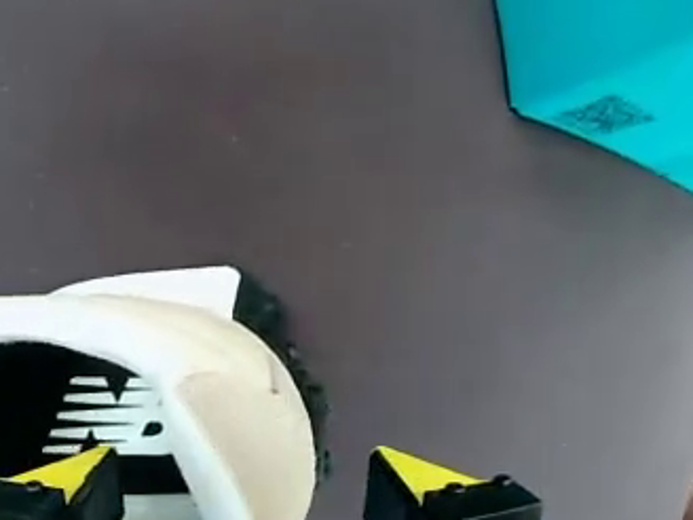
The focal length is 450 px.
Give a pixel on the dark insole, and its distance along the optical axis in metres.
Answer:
(68, 404), 0.114 metres

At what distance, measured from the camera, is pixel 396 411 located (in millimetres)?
196

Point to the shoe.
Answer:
[248, 404]

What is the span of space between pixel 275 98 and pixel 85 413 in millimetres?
145

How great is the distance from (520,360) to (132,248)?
0.643 feet

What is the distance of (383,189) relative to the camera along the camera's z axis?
19.6 cm

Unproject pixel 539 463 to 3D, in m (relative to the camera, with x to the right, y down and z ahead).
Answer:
(0.121, 0.115, 0.228)

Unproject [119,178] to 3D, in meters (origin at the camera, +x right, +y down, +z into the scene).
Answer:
(-0.089, -0.034, 0.160)

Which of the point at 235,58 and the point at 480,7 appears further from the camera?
the point at 480,7

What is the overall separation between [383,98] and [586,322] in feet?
0.562

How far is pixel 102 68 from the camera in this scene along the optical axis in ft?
0.518

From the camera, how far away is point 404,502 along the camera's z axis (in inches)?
3.33

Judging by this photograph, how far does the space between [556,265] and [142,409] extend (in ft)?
0.706

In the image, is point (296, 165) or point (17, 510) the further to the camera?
point (296, 165)

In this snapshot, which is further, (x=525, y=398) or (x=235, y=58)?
(x=525, y=398)

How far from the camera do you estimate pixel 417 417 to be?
200mm

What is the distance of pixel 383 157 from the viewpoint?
0.197m

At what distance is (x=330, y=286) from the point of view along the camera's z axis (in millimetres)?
187

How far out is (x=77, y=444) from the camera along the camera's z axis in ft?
0.375
